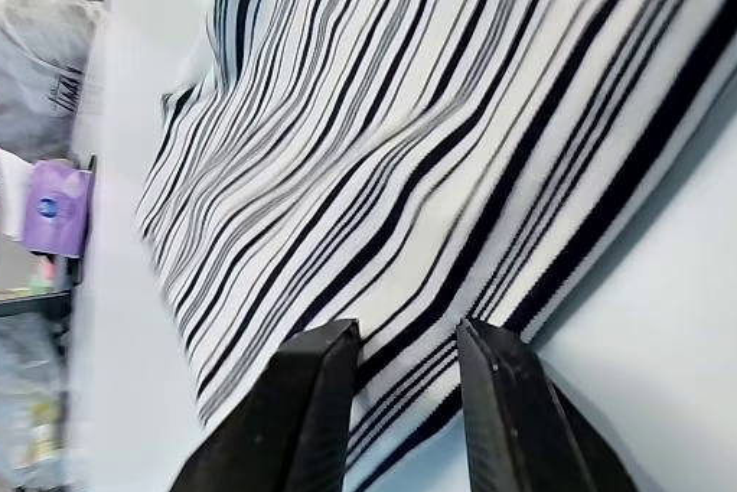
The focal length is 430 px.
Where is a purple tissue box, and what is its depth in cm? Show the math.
Pixel: (61, 188)
Edge pixels: (50, 252), (64, 161)
Size in the image = √((64 - 50)² + (252 - 161)²) = 92 px
Actual size ≈ 12.4 cm
Distance = focal length · actual size / size in the image = 430 · 12.4 / 92 = 58.0 cm
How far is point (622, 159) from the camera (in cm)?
7.7
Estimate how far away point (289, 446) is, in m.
0.06
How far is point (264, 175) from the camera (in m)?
0.18
